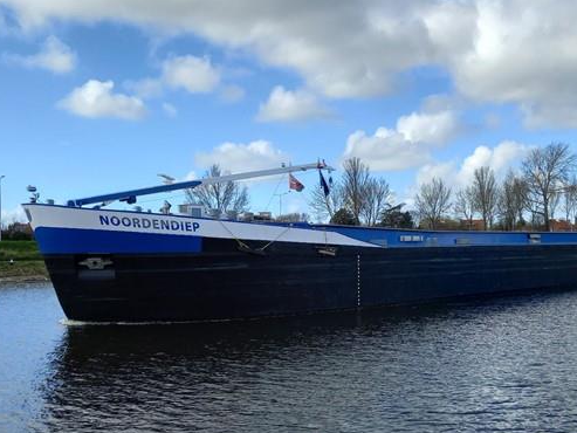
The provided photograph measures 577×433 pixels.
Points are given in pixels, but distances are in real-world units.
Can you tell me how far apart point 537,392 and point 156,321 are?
13.1 m

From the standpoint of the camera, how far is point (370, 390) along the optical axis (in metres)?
12.3

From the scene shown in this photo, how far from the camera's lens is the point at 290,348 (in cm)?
1683

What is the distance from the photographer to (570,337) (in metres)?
17.8

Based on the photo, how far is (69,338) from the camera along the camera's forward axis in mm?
19793

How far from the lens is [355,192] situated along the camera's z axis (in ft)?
237

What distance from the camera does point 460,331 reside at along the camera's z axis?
63.0 ft

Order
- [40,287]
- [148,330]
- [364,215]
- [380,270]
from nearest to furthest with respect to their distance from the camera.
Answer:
1. [148,330]
2. [380,270]
3. [40,287]
4. [364,215]

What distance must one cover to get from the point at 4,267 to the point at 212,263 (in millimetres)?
32516

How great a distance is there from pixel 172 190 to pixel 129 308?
468cm

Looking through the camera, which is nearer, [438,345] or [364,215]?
[438,345]

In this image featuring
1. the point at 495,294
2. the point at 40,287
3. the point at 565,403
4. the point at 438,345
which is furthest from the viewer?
the point at 40,287

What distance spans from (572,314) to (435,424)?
51.0 ft

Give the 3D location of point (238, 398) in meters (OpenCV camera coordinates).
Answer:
(-0.95, 3.48, 12.03)

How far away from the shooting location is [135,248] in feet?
66.6

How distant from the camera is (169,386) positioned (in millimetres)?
13186

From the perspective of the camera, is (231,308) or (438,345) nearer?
(438,345)

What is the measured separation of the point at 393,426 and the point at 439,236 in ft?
64.9

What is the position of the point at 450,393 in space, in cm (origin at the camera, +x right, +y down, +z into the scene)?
(312, 344, 1185)

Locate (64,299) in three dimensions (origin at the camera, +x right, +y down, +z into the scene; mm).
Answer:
(-7231, 2714, 21135)

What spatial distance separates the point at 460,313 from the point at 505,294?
8.53 m

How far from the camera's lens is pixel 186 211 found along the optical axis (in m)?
21.8

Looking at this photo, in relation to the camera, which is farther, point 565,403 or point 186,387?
point 186,387
